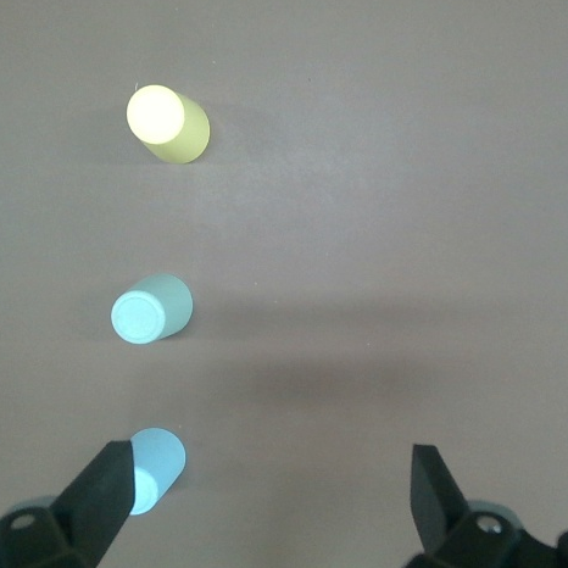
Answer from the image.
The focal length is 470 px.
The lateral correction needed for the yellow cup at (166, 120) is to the left.
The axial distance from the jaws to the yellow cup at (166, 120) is 32.1 centimetres.
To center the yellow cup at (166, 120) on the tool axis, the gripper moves 12.6 centimetres to the left and 18.4 centimetres up.
